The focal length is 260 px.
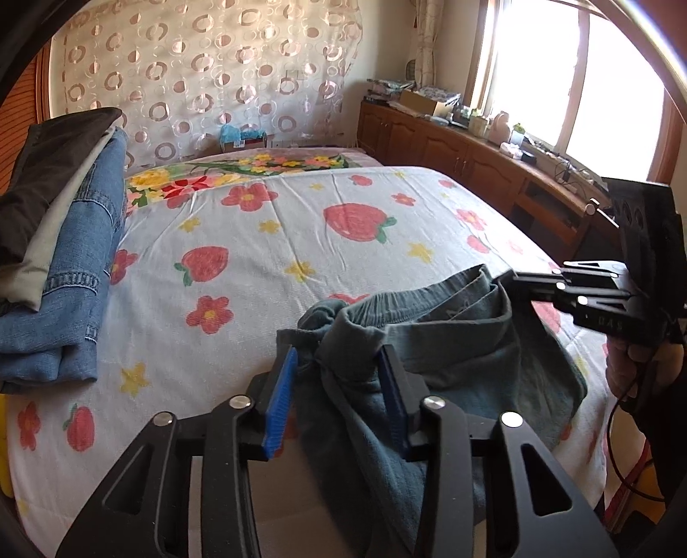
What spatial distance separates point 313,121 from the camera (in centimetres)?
168.3

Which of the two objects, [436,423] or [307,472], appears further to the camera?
[307,472]

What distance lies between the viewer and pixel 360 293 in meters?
0.202

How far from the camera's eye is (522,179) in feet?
3.130

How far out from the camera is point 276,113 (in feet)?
5.059

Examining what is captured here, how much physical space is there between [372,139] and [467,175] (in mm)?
870

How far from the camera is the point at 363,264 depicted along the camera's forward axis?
226 millimetres

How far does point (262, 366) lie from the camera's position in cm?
15.2

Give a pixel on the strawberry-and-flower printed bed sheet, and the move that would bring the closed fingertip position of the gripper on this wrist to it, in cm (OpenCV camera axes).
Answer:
(257, 241), offset (-7.1, -8.0, 10.2)

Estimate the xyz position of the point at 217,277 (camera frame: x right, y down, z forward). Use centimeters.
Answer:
(-9.4, -1.0, 19.6)

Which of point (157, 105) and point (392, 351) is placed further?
point (157, 105)

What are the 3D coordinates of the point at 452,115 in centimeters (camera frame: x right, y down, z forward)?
(77.5, -116.7, 137.8)

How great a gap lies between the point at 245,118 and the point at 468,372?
1956 millimetres

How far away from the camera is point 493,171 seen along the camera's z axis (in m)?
1.084

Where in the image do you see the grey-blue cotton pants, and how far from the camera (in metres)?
(429, 339), 0.150 metres

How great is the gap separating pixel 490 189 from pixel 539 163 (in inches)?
16.10

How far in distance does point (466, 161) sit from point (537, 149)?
0.481 m

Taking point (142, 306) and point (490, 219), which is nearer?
point (142, 306)

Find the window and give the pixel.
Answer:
(571, 86)

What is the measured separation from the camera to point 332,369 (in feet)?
0.421
